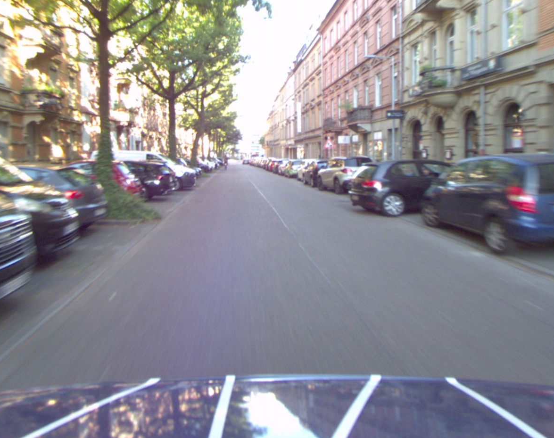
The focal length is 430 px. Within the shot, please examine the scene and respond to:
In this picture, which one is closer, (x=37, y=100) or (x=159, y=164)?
(x=159, y=164)

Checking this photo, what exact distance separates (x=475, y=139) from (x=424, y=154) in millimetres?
4000

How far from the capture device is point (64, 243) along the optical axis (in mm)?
6128

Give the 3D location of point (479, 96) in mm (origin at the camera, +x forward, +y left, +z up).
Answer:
(16955, -7659, 4802)

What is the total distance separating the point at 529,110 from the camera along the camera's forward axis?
569 inches

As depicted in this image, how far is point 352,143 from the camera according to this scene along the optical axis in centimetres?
3535

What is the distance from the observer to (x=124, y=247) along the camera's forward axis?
8.04m

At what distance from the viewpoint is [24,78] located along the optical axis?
1926 cm

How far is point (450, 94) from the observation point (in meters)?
18.5

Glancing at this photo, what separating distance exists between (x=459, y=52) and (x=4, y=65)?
20.0m

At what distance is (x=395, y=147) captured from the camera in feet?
82.9

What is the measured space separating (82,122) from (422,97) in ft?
68.3

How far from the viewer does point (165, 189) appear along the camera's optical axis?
14820mm

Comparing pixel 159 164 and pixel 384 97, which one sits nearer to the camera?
pixel 159 164

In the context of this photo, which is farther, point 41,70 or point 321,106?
point 321,106

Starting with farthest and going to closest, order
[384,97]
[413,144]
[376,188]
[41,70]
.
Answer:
[384,97], [413,144], [41,70], [376,188]

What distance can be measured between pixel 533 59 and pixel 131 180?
13.3m

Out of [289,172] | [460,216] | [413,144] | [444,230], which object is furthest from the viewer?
[289,172]

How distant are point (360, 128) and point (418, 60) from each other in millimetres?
9586

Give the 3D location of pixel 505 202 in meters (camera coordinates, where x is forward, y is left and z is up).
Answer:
(7.18, -3.52, 0.31)

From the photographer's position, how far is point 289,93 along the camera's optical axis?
236 feet

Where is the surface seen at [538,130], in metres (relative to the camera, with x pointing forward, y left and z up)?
(14.25, -8.11, 2.89)

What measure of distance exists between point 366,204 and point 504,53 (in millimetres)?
8890
